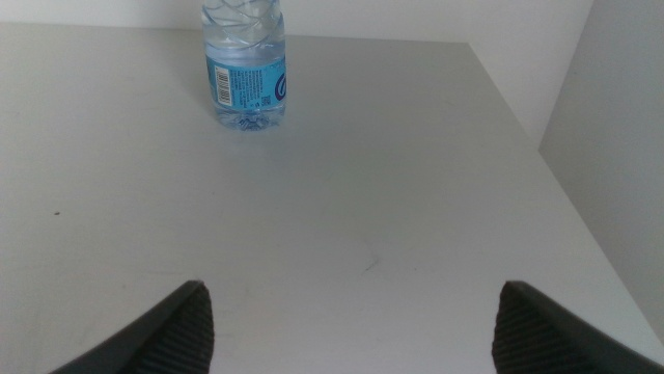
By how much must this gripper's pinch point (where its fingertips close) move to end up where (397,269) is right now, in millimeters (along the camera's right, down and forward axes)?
(39, 19, 179)

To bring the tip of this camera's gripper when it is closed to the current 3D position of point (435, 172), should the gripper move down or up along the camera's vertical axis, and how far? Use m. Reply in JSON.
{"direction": "up", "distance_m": 0.046}

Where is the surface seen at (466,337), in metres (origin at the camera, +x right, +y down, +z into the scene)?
(0.078, 0.081, 0.260)

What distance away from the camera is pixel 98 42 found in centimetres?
56.4

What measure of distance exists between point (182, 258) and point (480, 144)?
279 mm

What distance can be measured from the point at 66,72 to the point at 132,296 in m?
0.333

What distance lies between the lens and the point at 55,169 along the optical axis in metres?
0.362

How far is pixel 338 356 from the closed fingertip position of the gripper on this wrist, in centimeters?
13.9

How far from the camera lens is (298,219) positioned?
333mm

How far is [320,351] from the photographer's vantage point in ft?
0.815

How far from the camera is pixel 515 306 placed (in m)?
0.107

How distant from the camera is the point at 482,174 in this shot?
0.390 meters

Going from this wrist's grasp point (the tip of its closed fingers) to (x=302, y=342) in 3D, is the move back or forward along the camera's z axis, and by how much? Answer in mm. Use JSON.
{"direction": "forward", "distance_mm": 133}

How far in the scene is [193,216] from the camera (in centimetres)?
32.9

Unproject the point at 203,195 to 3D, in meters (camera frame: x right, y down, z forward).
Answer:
(-0.090, 0.005, 0.347)

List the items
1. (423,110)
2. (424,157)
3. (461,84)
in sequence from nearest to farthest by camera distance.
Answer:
(424,157) < (423,110) < (461,84)

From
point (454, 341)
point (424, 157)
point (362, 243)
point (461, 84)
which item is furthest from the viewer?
point (461, 84)

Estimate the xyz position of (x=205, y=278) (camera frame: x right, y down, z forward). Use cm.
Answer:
(-7.2, 5.4, 28.5)

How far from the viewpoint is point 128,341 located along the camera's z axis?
0.280 feet

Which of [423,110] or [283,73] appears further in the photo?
[423,110]

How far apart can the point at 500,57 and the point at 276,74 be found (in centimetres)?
37.2

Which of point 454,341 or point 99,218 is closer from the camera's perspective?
point 454,341

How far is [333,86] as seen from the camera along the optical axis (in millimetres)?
507

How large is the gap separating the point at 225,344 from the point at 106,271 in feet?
0.305

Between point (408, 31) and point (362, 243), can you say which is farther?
point (408, 31)

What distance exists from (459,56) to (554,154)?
0.716 feet

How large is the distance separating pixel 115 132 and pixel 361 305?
0.891ft
